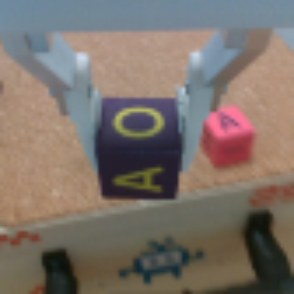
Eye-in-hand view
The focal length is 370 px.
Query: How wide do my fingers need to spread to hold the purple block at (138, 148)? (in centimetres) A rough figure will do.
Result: 4 cm
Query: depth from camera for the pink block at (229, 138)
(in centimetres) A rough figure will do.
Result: 30 cm
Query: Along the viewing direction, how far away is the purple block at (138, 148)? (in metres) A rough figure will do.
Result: 0.16 m
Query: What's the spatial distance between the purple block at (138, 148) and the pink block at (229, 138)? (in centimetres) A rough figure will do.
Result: 16 cm
